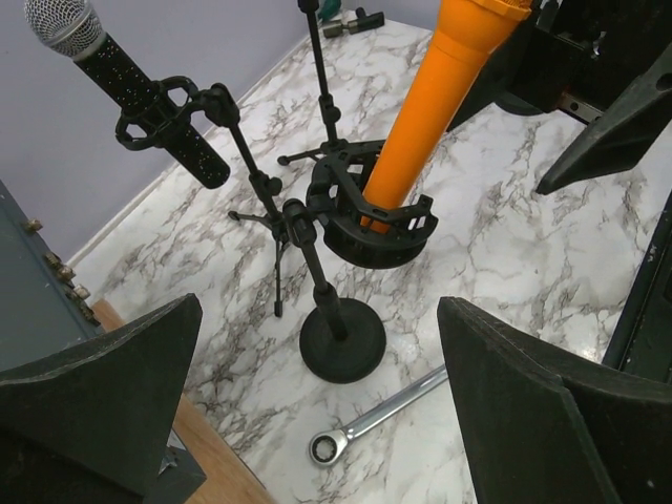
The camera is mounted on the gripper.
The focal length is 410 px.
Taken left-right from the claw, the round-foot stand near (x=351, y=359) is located 2.2 cm to the right.
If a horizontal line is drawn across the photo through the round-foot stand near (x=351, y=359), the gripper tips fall above it.
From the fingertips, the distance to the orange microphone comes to 18.0 cm.
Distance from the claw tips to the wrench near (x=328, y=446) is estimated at 37.4 cm.
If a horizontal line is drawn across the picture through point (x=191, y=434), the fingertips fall above it.
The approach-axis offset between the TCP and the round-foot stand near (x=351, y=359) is 14.4 cm.
